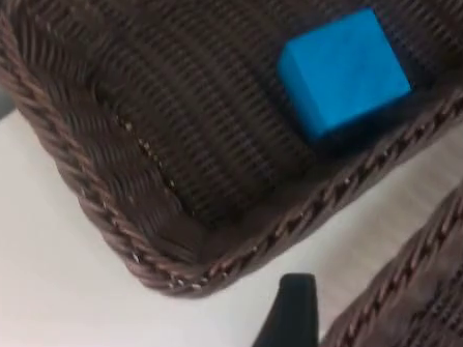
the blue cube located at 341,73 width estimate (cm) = 6
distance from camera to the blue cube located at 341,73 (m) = 0.32
